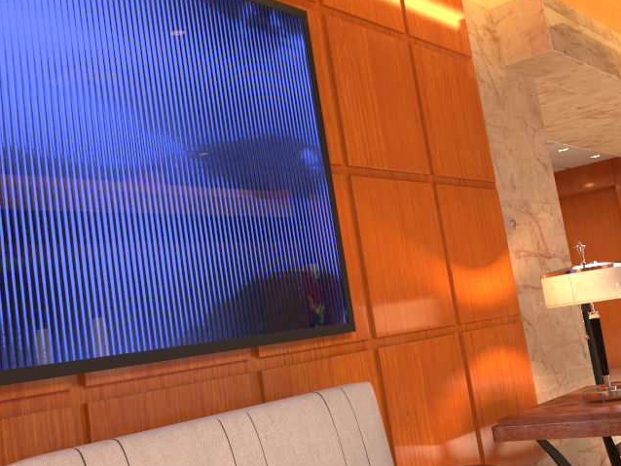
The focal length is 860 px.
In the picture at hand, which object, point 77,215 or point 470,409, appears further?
point 470,409

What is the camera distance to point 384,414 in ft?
12.7

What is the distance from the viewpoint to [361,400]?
3.27 meters

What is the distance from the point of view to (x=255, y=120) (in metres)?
3.44

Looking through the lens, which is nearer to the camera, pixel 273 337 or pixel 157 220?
pixel 157 220

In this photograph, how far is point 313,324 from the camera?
11.4ft

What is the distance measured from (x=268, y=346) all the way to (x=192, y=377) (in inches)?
15.7

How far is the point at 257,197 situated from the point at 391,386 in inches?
45.6

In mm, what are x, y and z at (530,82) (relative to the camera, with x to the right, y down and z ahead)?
(1583, -1083, 6137)

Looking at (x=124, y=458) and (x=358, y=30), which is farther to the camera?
(x=358, y=30)

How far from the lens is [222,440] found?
268cm

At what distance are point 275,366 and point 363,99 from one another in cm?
150

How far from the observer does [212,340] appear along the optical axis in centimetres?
303

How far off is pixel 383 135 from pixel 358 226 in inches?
22.9

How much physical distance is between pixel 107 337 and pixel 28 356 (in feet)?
0.93

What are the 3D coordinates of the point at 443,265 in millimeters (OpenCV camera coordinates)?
(694, 166, 4518)

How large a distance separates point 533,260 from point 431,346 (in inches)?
62.2

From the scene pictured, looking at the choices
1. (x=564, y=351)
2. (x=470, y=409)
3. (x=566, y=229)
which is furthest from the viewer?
(x=566, y=229)

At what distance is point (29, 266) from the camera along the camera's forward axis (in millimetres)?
2503

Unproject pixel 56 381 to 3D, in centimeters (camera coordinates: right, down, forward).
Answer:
(-75, 44, 257)

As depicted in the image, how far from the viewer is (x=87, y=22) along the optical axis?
2.84 meters

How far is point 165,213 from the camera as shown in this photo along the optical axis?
2.96 m

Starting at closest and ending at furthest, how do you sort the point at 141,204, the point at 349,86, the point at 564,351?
the point at 141,204 → the point at 349,86 → the point at 564,351
